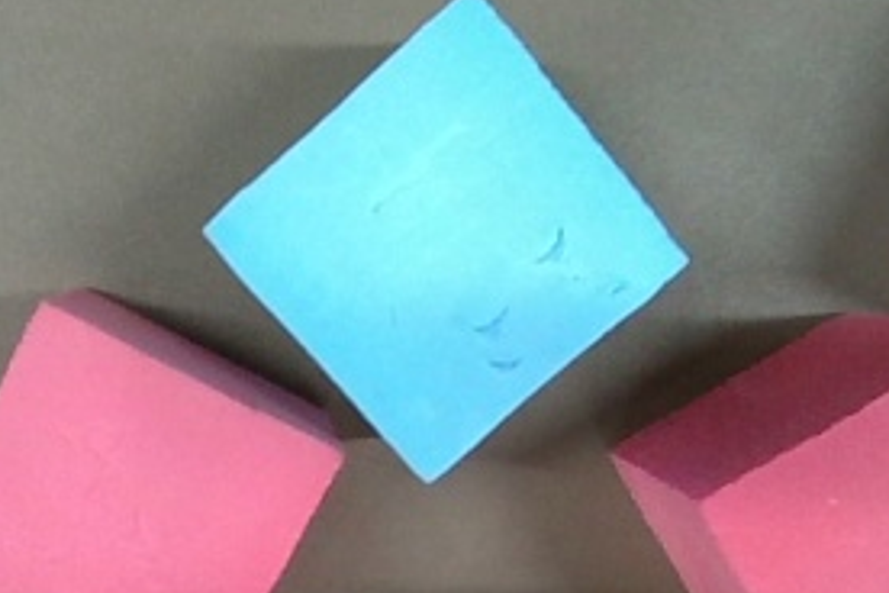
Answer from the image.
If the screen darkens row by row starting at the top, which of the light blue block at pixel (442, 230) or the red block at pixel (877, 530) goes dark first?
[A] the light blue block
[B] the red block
[A]

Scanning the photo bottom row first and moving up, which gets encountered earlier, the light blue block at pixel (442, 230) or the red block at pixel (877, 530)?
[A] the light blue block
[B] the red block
[B]

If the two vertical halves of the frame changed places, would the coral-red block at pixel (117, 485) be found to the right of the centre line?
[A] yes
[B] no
[A]

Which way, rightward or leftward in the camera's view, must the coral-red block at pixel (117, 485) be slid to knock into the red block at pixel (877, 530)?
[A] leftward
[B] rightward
[B]

